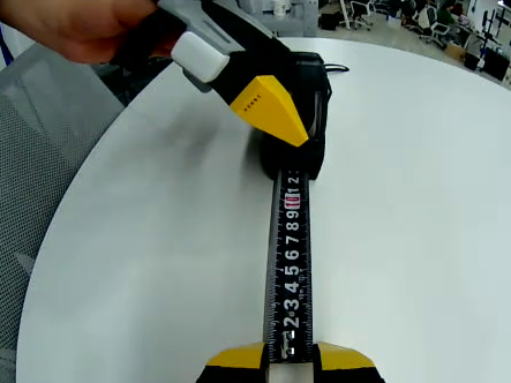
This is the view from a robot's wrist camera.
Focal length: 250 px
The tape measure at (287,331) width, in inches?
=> About 0.9 in.
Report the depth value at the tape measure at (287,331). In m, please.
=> About 0.114 m.
